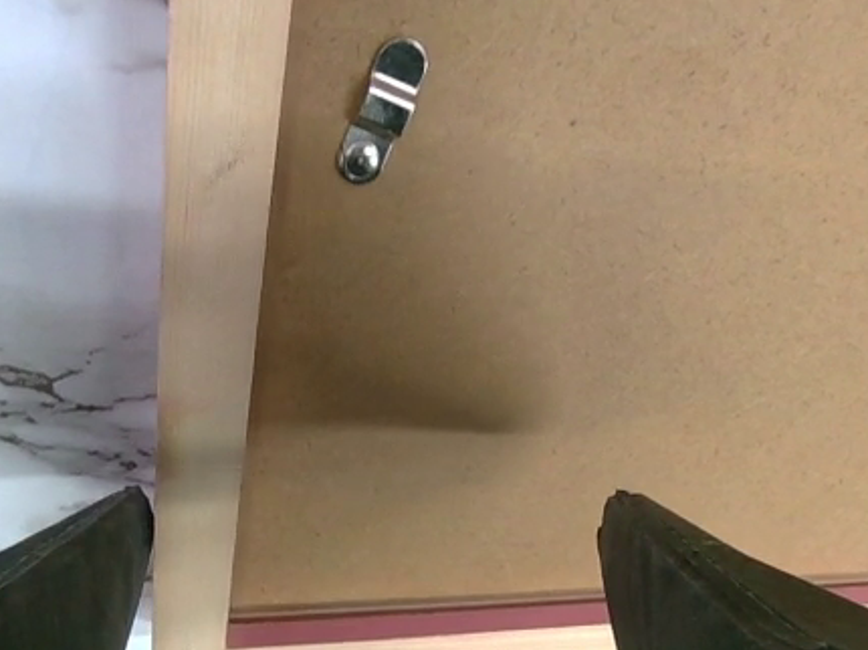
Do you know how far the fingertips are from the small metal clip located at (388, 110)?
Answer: 71 mm
